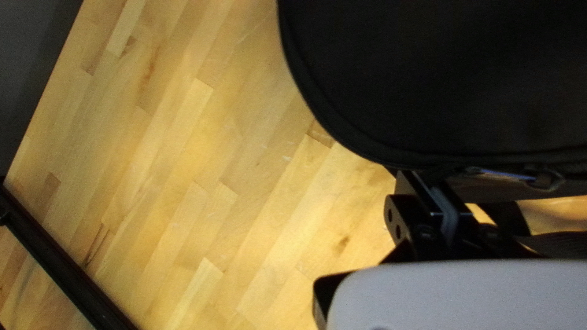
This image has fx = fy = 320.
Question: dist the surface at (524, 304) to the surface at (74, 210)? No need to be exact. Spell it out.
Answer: Forty-six centimetres.

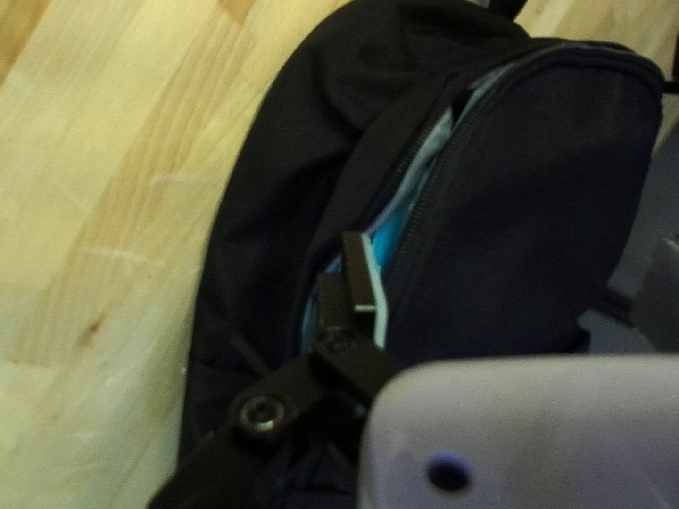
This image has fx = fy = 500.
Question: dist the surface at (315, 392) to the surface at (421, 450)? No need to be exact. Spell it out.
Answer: Four centimetres.

